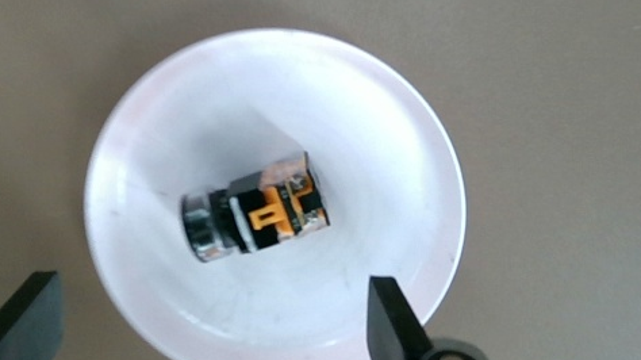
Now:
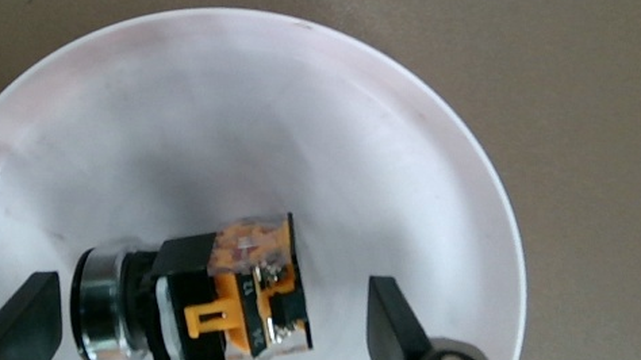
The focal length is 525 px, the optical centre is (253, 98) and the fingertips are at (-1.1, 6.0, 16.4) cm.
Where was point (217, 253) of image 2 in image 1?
[263, 179]
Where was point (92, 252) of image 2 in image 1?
[187, 196]
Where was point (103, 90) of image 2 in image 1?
[176, 96]
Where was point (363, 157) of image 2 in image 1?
[346, 108]
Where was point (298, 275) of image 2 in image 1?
[313, 183]
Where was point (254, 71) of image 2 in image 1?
[267, 66]
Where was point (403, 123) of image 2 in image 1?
[366, 81]
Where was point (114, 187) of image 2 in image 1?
[191, 155]
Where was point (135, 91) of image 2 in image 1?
[195, 93]
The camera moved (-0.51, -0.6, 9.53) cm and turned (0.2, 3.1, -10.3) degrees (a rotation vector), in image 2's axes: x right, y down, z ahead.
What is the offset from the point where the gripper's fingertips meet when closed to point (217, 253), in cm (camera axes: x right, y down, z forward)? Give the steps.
Match in image 1: (263, 179)
Lens distortion: small
With the camera's turn undone = (263, 179) rotated by (-0.2, -3.1, 10.3) degrees = (220, 179)
Disparity in y = 179 − 253 = -74 px
Pixels from centre = 179 − 98 = 81 px
Depth = (focal length × move down − pixels from centre × move ahead) / disparity = (525 × (-0.6) − 81 × 9.53) / (-74) = (-315 − 771.93) / (-74) = -1086.93 / (-74) = 14.7 cm
Right of the camera = (x − centre x) × depth / focal length = (217 − 253) × 14.7 / 525 = -1.0 cm
Down from the camera = (y − centre y) × depth / focal length = (253 − 98) × 14.7 / 525 = 4.3 cm
Offset = (right, down, depth) − fingertips = (-1.0, 4.3, 14.7) − (-1.1, 6.0, 16.4) = (0.1, -1.7, -1.7) cm
Between the fingers? no
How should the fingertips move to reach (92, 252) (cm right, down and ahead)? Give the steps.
Match in image 1: (187, 196)
Lens distortion: small
With the camera's turn undone = (187, 196) rotated by (-0.2, -3.1, 10.3) degrees = (141, 183)
Disparity in y = 183 − 252 = -69 px
Pixels from centre = 183 − 98 = 85 px
Depth = (focal length × move down − pixels from centre × move ahead) / disparity = (525 × (-0.6) − 85 × 9.53) / (-69) = (-315 − 810.05) / (-69) = -1125.05 / (-69) = 16.3 cm
Right of the camera = (x − centre x) × depth / focal length = (92 − 253) × 16.3 / 525 = -5.0 cm
Down from the camera = (y − centre y) × depth / focal length = (252 − 98) × 16.3 / 525 = 4.8 cm
Offset = (right, down, depth) − fingertips = (-5.0, 4.8, 16.3) − (-1.1, 6.0, 16.4) = (-3.9, -1.2, -0.1) cm
Between the fingers? maybe
